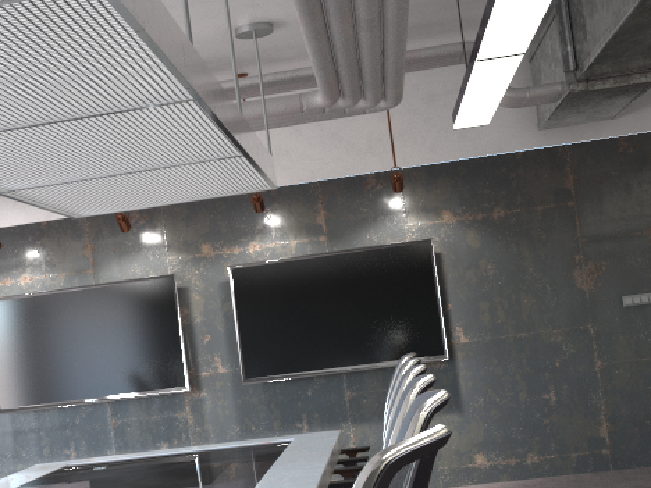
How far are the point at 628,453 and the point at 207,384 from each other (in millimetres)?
3289

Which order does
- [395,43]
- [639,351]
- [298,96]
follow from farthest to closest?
[639,351], [298,96], [395,43]

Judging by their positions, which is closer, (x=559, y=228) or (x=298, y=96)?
(x=298, y=96)

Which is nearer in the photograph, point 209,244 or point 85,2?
point 85,2

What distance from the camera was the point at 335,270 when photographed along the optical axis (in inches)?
385

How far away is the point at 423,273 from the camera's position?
975cm

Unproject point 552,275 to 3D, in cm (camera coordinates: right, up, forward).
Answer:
(174, -26, 983)

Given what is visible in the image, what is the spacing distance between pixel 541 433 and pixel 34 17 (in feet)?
23.5

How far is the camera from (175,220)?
10.0 m

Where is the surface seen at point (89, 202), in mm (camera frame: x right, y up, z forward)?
(-1443, 259, 7483)

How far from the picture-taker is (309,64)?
31.0 feet

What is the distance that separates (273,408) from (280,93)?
2.53 metres

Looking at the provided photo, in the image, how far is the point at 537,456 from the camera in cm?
974

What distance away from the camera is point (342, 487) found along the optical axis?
5.74 meters

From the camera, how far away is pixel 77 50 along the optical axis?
12.5 ft

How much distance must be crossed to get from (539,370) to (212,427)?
2603mm

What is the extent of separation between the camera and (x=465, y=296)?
9846 mm

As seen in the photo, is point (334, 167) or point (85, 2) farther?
point (334, 167)

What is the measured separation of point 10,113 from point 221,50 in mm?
4103

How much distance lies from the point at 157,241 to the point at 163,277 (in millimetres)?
339

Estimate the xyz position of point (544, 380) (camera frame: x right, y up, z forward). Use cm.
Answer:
(168, -106, 978)

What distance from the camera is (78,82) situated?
13.9 feet

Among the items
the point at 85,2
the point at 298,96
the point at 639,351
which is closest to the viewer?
the point at 85,2
